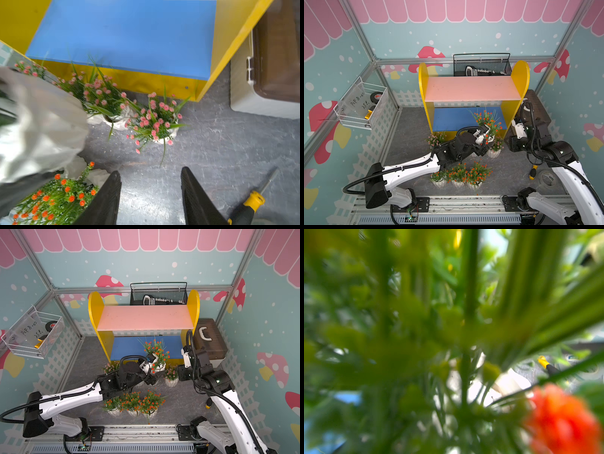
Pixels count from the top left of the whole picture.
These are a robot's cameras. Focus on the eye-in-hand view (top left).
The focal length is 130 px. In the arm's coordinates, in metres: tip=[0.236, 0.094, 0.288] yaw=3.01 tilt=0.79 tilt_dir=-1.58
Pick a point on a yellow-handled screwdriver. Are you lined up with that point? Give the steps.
Yellow-handled screwdriver: at (253, 200)
Going straight down, the gripper lands at: (160, 161)
Offset right in the image ≈ 0.215 m
Offset up in the image ≈ -0.075 m
Image right, in the arm's axes = (cos(yaw), sin(yaw)) = (cos(3.01), sin(3.01)) = (-0.991, 0.131)
Image up, in the arm's axes = (-sin(yaw), cos(yaw)) = (-0.131, -0.991)
Move = offset right * image right + offset up * image up = 0.215 * (-0.991, 0.131) + (-0.075) * (-0.131, -0.991) = (-0.203, 0.102) m
Target = tip + move = (0.236, 0.094) + (-0.203, 0.102) = (0.033, 0.196) m
Length of the move = sqrt((-0.203)^2 + 0.102^2) = 0.227 m
Lined up (within 0.02 m)? 0.227 >= 0.02, so no
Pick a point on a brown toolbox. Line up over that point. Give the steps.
Brown toolbox: at (292, 58)
Going straight down, the gripper lands at: (160, 161)
Offset right in the image ≈ 0.198 m
Offset up in the image ≈ 0.140 m
Image right, in the arm's axes = (cos(yaw), sin(yaw)) = (cos(3.01), sin(3.01)) = (-0.991, 0.131)
Image up, in the arm's axes = (-sin(yaw), cos(yaw)) = (-0.131, -0.991)
Move = offset right * image right + offset up * image up = 0.198 * (-0.991, 0.131) + 0.140 * (-0.131, -0.991) = (-0.215, -0.113) m
Target = tip + move = (0.236, 0.094) + (-0.215, -0.113) = (0.021, -0.019) m
Length of the move = sqrt((-0.215)^2 + (-0.113)^2) = 0.243 m
Already lined up (within 0.02 m)? 0.243 >= 0.02, so no
